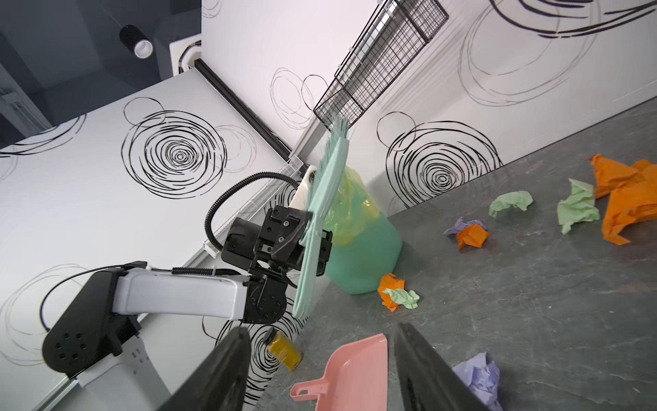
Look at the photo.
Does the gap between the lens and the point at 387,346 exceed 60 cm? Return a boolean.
false
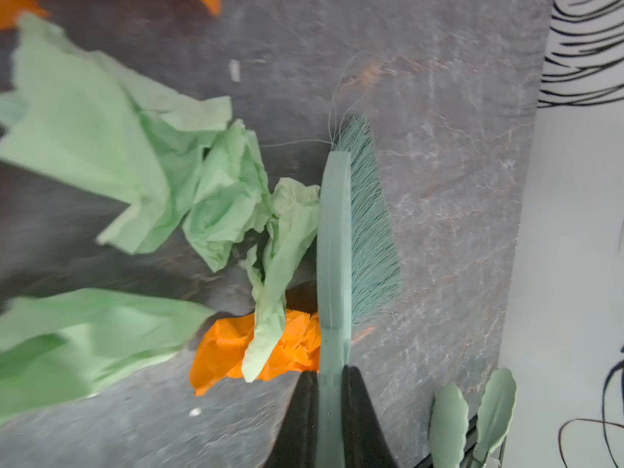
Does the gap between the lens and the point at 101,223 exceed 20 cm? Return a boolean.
false
